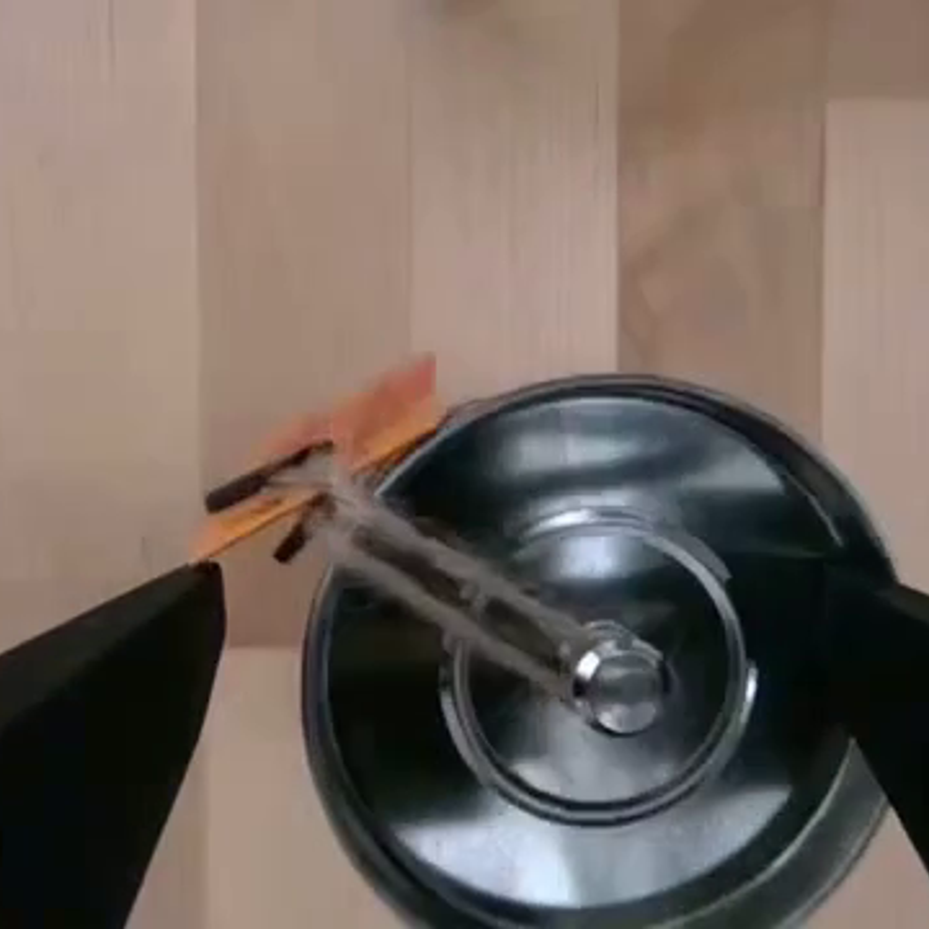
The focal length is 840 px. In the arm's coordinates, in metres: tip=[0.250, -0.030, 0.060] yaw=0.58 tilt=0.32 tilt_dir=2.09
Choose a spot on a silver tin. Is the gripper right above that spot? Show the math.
Silver tin: pixel (592, 646)
Where the gripper would land: (534, 603)
Offset right in the picture: about 0.005 m
Offset up in the picture: about -0.003 m
Picture right, in the arm's axes = (cos(yaw), sin(yaw)) = (cos(0.58), sin(0.58)) = (0.836, 0.548)
Picture up, in the arm's axes = (-sin(yaw), cos(yaw)) = (-0.548, 0.836)
Move = offset right * picture right + offset up * picture up = 0.005 * (0.836, 0.548) + (-0.003) * (-0.548, 0.836) = (0.006, 0.000) m
Target = tip + move = (0.250, -0.030) + (0.006, 0.000) = (0.256, -0.030) m
Distance to move = sqrt(0.006^2 + 0.000^2) = 0.006 m
Lined up (within 0.02 m)? 0.006 < 0.02, so yes
